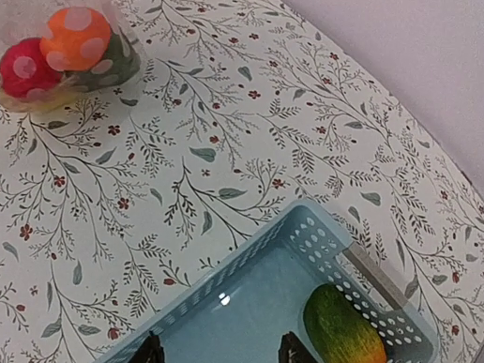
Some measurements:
Operator: Suppose the robot wants the ball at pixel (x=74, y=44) to leave its view as fast as possible. Should it rotate the camera right or left?
A: left B: right
Robot: B
Operator: Suppose a toy car drives from the ball straight to the photo's left side. Does it have to cross the middle of the photo?
A: no B: yes
Robot: A
